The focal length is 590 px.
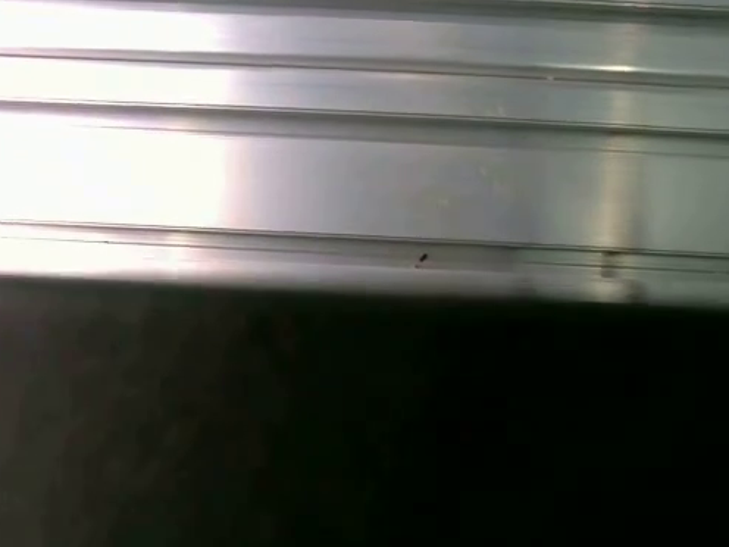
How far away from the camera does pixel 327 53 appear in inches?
7.23

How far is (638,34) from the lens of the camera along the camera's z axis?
17.6 cm

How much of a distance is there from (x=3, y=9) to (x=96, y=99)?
3.9cm

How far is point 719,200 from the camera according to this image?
183 mm

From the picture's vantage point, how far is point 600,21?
0.175 meters

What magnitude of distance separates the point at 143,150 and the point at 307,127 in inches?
2.16

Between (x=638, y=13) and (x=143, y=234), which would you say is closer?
(x=638, y=13)

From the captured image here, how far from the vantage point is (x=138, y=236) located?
0.198 metres

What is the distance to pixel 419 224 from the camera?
0.630 feet

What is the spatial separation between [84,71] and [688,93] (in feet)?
0.627

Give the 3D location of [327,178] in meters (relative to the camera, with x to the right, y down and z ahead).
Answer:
(-0.012, -0.031, 0.193)

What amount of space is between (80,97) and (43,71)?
14 mm

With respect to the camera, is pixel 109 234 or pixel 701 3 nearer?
pixel 701 3

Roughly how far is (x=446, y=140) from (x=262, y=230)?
67 millimetres

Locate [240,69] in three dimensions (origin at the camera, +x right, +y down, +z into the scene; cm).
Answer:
(-3.9, -6.4, 18.7)

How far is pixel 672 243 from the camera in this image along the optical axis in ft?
0.605

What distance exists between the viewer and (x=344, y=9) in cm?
17.9

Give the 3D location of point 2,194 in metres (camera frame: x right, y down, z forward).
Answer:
(-0.121, -0.026, 0.199)

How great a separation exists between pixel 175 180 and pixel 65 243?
0.043m

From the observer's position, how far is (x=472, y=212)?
0.191 meters
